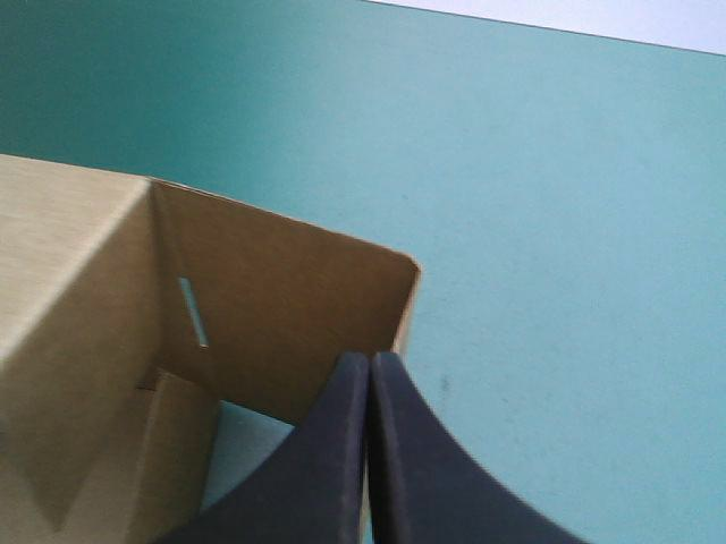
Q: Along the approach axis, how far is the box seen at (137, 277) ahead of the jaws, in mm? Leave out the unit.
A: 100
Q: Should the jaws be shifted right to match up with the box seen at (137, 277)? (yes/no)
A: No.
